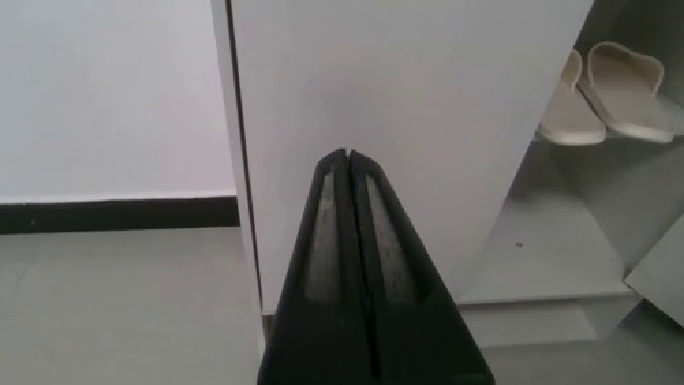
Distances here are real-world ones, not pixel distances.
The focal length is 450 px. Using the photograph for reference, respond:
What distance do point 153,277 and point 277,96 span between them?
1.763 feet

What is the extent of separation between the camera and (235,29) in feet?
0.909

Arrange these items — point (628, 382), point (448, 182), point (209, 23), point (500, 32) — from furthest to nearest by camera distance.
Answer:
point (628, 382), point (209, 23), point (448, 182), point (500, 32)

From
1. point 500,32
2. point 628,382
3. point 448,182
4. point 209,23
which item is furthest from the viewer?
point 628,382

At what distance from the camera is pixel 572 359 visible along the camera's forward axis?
70.3cm

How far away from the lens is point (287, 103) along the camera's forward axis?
1.063ft

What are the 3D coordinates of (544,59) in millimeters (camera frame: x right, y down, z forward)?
(146, -97, 336)

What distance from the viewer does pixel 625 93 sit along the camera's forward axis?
0.522m

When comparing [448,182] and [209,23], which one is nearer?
[448,182]

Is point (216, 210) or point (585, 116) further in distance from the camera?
point (216, 210)

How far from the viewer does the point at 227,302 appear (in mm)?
715

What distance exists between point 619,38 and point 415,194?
16.85 inches

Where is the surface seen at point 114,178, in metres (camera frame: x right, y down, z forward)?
(-0.378, -0.024, 0.718)

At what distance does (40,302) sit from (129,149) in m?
0.285

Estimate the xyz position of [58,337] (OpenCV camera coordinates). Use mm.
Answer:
(-429, 220, 651)

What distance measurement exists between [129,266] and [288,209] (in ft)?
1.560

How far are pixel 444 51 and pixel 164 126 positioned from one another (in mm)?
484

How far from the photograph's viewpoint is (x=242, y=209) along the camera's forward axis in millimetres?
391

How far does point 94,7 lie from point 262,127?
14.13 inches

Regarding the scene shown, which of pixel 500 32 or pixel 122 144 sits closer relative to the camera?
pixel 500 32

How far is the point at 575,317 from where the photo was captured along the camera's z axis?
729mm

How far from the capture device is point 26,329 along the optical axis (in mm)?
656

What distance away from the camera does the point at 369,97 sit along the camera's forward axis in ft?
1.094
